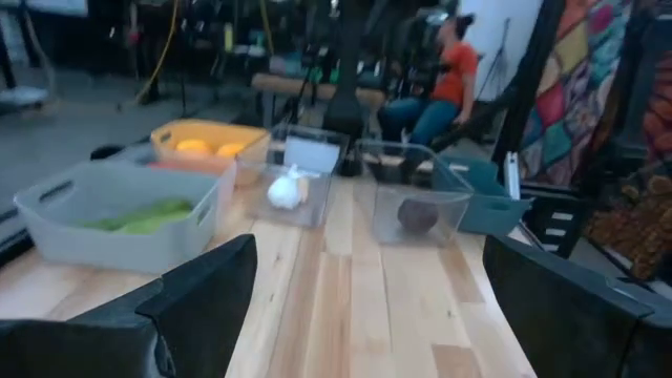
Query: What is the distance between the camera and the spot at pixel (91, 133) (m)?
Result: approx. 3.1 m
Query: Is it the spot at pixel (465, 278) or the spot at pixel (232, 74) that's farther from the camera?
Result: the spot at pixel (232, 74)
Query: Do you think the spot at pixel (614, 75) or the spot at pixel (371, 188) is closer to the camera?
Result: the spot at pixel (371, 188)
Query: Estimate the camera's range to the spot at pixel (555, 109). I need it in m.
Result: approx. 2.8 m
